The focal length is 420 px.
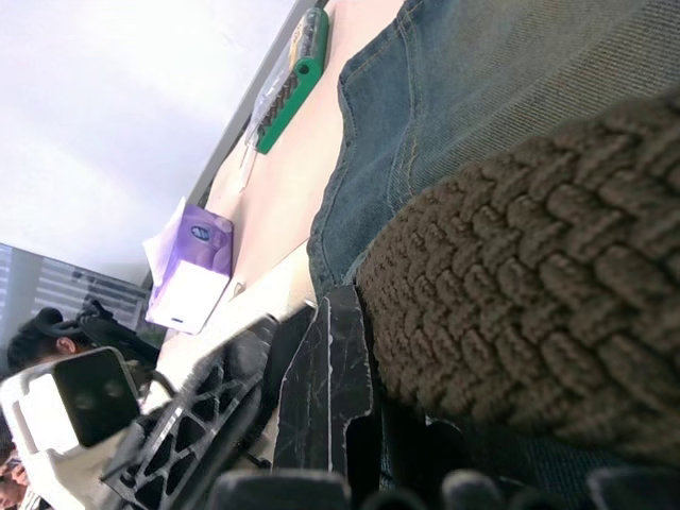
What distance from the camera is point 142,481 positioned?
13.1 cm

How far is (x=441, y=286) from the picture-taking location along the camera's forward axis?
61 mm

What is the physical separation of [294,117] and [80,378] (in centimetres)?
34.1

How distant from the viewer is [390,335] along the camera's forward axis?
0.219 feet

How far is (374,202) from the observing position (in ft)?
0.69

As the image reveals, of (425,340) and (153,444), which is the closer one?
(425,340)

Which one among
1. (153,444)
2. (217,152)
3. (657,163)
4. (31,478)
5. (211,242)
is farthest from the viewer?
(217,152)

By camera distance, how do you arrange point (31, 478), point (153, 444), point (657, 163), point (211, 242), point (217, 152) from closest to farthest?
1. point (657, 163)
2. point (153, 444)
3. point (31, 478)
4. point (211, 242)
5. point (217, 152)

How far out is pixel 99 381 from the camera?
0.19 metres

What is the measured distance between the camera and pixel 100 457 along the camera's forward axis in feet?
0.57

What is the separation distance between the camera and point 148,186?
1.01 meters

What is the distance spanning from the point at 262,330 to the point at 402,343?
0.283 feet

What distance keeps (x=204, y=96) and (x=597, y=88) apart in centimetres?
77.9

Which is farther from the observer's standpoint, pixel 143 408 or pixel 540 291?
pixel 143 408

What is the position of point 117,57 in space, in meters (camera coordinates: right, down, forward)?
(-0.398, -0.351, 0.744)

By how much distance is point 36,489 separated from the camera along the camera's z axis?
0.16 meters

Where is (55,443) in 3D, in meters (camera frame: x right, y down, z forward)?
(-0.113, 0.076, 0.166)

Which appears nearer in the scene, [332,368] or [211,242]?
[332,368]

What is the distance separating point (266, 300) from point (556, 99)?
24.7cm

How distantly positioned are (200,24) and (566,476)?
77.1 centimetres

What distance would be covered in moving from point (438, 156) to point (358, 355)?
131 mm

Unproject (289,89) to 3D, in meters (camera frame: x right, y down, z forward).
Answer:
(-0.052, -0.171, 0.436)

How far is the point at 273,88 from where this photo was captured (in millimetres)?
485
